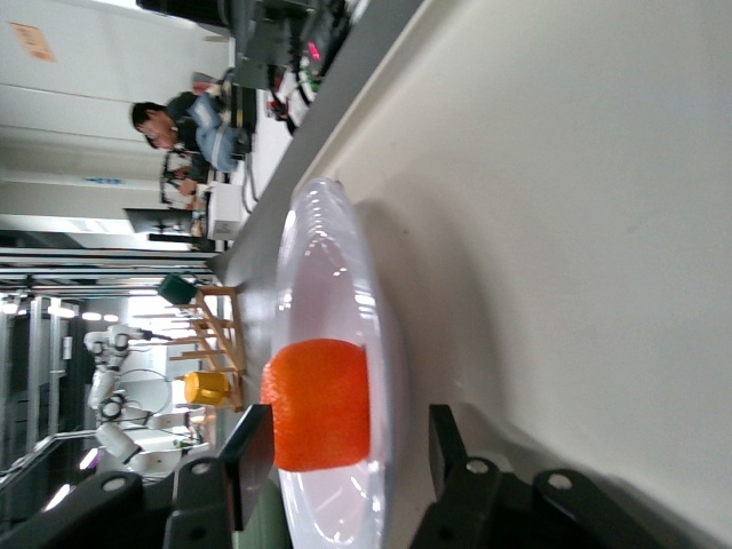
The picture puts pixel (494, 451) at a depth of 14.6 cm.
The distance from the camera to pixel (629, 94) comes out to 10.3 cm.
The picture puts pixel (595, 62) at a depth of 11.2 cm.
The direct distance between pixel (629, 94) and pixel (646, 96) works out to 0.5 cm.
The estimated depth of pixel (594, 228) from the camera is 11.1 cm.
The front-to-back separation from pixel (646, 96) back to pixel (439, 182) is 8.1 cm.
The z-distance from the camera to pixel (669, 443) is 9.2 cm.
